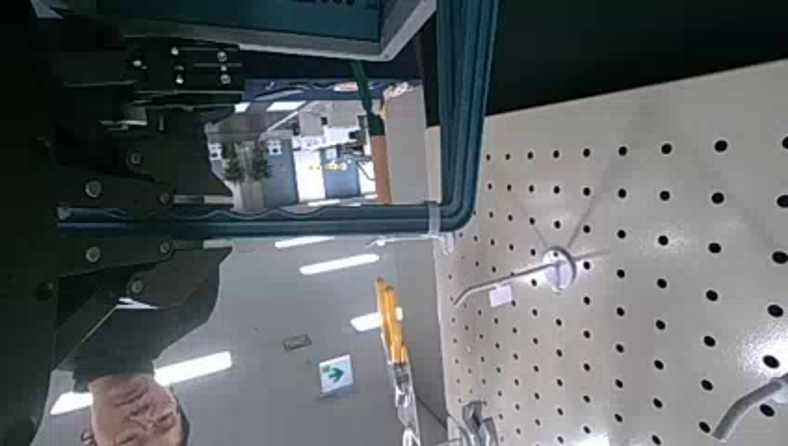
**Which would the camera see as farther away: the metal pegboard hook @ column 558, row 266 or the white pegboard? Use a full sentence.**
Out of the metal pegboard hook @ column 558, row 266 and the white pegboard, the one further from the camera is the metal pegboard hook.

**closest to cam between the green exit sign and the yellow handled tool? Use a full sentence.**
Between the green exit sign and the yellow handled tool, the one that comes first in depth is the yellow handled tool.

